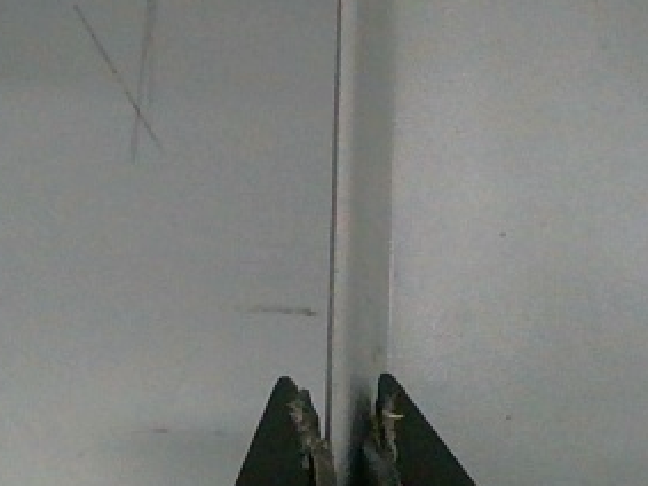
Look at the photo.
Going straight from the surface at (557, 455) to the surface at (422, 35) covers 0.05 m.
From where the picture was taken, the surface at (575, 154) is about 0.12 m away.
Seen from the camera, the surface at (422, 76) lies at a depth of 0.12 m.
